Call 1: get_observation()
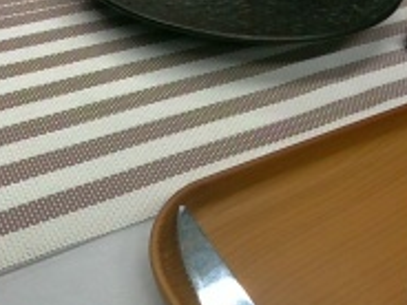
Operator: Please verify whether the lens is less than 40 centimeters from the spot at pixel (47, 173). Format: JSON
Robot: {"result": true}
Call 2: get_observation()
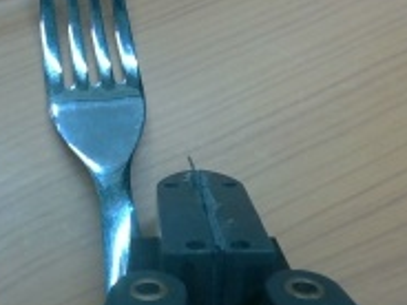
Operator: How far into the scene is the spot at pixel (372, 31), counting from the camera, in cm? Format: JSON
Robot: {"result_cm": 15.3}
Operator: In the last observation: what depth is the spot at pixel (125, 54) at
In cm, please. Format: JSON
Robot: {"result_cm": 12.8}
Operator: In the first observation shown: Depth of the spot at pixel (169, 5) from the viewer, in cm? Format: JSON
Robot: {"result_cm": 26.6}
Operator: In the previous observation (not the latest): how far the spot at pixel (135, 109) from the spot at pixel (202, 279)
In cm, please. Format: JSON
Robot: {"result_cm": 9.7}
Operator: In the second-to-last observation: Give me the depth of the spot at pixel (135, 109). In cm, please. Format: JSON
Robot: {"result_cm": 22.3}
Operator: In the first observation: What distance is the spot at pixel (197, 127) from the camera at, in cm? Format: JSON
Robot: {"result_cm": 22.0}
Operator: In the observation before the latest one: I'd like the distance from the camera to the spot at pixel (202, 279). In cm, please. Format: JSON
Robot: {"result_cm": 15.4}
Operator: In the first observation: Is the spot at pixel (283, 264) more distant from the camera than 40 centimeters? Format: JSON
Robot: {"result": false}
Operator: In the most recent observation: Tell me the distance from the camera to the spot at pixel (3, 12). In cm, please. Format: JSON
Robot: {"result_cm": 12.4}
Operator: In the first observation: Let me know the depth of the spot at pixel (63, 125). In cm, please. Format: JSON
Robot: {"result_cm": 20.9}
